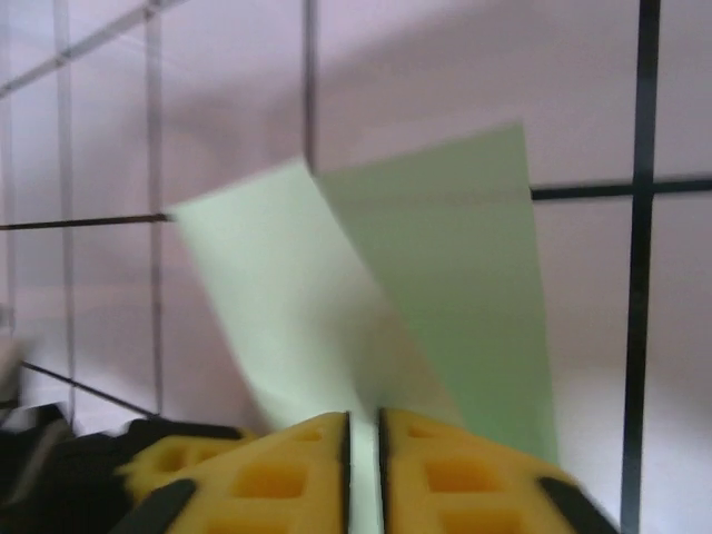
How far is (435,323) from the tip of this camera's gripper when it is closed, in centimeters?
4.7

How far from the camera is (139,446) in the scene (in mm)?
143

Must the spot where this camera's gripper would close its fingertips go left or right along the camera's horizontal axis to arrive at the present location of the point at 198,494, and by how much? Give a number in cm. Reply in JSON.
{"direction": "left", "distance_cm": 2.4}

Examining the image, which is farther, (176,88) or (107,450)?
(176,88)

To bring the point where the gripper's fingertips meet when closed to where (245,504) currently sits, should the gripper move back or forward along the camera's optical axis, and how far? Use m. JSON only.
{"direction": "back", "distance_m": 0.035}

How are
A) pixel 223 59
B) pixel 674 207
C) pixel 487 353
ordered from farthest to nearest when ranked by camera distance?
pixel 223 59 > pixel 487 353 > pixel 674 207

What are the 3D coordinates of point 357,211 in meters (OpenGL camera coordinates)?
(0.001, 0.020, -0.144)

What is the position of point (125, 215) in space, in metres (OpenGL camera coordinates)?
(-0.121, 0.030, -0.229)

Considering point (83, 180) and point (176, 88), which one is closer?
point (176, 88)

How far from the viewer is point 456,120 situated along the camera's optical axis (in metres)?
0.12

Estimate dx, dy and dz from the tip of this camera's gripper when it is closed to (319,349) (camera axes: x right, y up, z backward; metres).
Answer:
(-0.015, 0.007, -0.062)

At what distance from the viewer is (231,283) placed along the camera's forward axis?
0.591ft

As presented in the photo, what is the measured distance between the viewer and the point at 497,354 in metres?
0.12

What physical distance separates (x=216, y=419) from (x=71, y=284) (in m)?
0.15

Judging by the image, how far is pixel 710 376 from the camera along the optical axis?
94 millimetres

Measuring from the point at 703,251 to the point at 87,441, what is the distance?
179 mm

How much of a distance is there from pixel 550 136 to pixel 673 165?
27 mm

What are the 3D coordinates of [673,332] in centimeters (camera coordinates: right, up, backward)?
(7.1, -1.3, -9.7)

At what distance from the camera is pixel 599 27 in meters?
0.10

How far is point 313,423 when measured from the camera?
8.3 centimetres

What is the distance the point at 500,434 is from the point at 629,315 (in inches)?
1.82

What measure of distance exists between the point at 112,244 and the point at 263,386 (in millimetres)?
130

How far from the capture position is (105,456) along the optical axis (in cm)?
13.7

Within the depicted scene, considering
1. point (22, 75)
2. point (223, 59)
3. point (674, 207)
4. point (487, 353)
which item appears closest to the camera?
point (674, 207)

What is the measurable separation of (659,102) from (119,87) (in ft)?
0.78

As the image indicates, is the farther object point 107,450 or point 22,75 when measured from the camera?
point 22,75

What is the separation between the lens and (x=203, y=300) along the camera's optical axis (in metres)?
0.19
